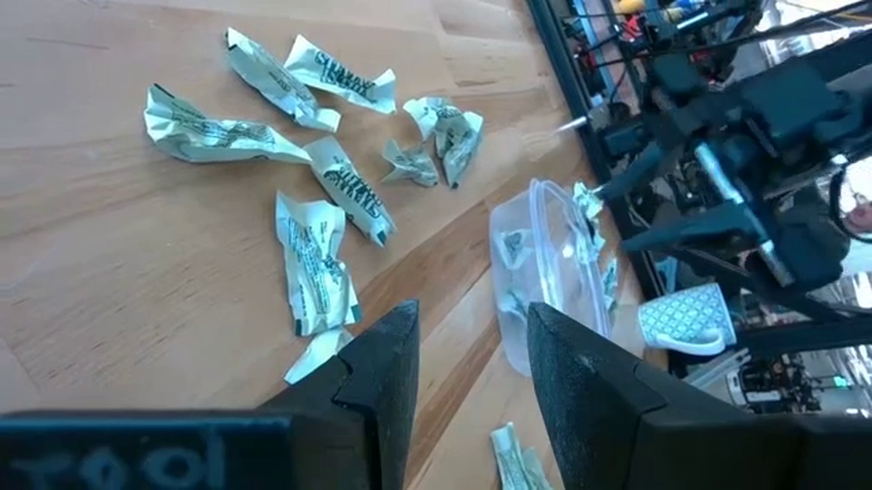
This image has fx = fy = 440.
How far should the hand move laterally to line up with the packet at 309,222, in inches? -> Maybe 2.6 inches left.
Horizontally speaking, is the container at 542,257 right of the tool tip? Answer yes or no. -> yes
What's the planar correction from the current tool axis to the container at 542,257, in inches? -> Shift 2.2 inches right and 1.9 inches down.
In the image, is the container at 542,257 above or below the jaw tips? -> In the image, the container at 542,257 is above the jaw tips.
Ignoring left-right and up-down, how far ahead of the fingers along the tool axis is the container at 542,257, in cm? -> Looks like 17.1 centimeters.
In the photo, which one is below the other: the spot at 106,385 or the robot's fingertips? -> The spot at 106,385 appears below the robot's fingertips in the photo.
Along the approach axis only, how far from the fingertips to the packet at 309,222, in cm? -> 8.5 centimeters in the pointing direction.
